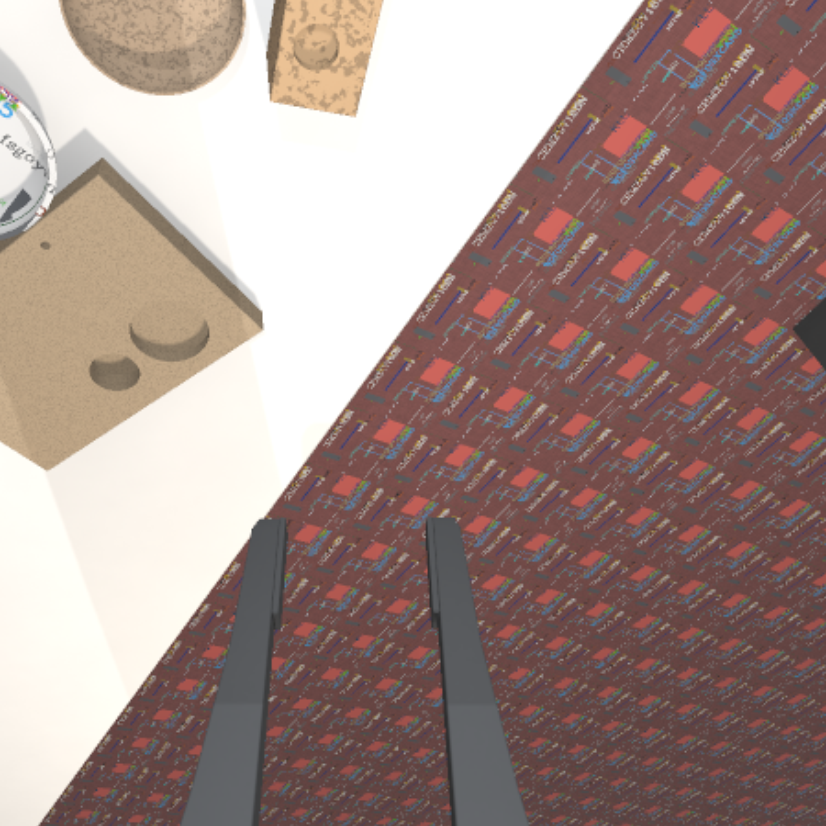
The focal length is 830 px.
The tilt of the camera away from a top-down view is 45 degrees.
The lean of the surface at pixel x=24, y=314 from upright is 90 degrees.
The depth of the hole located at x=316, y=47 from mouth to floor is 6 mm.
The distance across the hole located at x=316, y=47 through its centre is 19 mm.
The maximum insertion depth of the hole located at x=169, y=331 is 9 mm.
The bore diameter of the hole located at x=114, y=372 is 29 mm.
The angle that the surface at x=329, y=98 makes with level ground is 0 degrees.
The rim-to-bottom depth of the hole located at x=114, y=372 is 15 mm.
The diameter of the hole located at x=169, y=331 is 45 mm.
